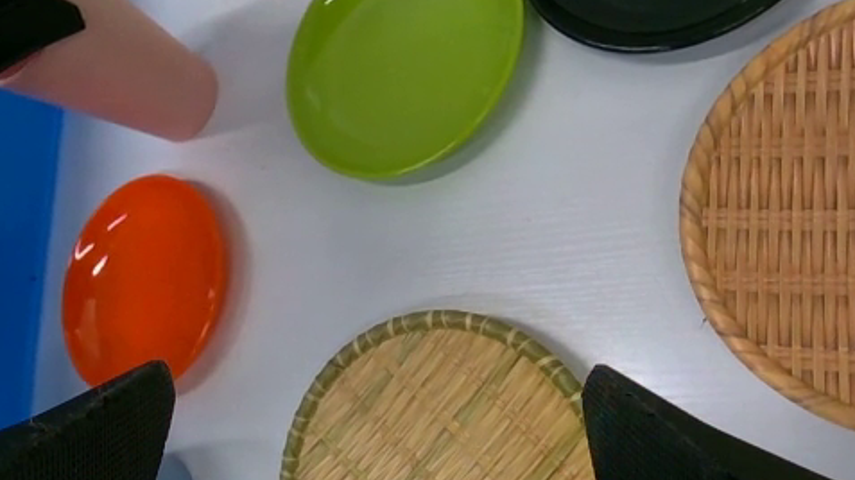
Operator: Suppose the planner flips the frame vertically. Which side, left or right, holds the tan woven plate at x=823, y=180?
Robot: right
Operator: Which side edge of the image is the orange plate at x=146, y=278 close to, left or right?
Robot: left
